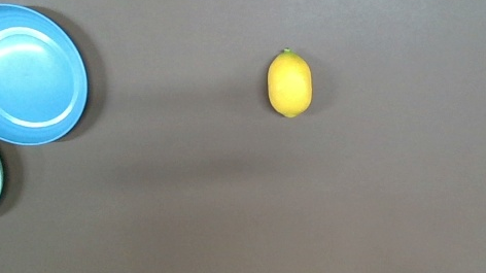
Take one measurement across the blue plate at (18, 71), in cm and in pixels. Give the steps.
Real span ≈ 19.8 cm
Opposite edges: (19, 5), (19, 143)
Span in the image = 143 - 5 = 138 px
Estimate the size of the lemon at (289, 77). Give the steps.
Real span ≈ 8.9 cm
Opposite edges: (289, 49), (289, 116)
Span in the image = 116 - 49 = 67 px
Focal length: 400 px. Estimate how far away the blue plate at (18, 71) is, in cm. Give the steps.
Depth = focal length × real span / span in the image = 400 × 19.8 / 138 = 57.4 cm
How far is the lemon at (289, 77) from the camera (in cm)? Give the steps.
Depth = focal length × real span / span in the image = 400 × 8.9 / 67 = 53.1 cm
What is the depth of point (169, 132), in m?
0.601
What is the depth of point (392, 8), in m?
0.541
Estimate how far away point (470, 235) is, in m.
0.638
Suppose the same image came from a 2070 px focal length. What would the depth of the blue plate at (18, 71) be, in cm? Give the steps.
Depth = focal length × real span / span in the image = 2070 × 19.8 / 138 = 297.0 cm
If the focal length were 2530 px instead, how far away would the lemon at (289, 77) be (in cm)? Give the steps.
Depth = focal length × real span / span in the image = 2530 × 8.9 / 67 = 336.1 cm
